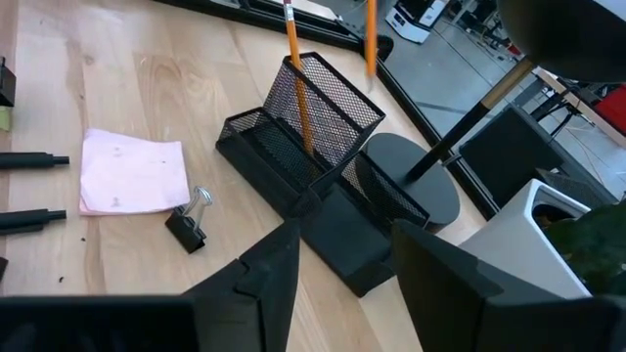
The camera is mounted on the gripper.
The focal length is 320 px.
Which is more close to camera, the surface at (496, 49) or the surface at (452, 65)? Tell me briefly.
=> I'd say the surface at (452, 65).
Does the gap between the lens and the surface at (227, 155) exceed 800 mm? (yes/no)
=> no
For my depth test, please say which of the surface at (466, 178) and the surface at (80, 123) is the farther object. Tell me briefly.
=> The surface at (466, 178), I'd say.
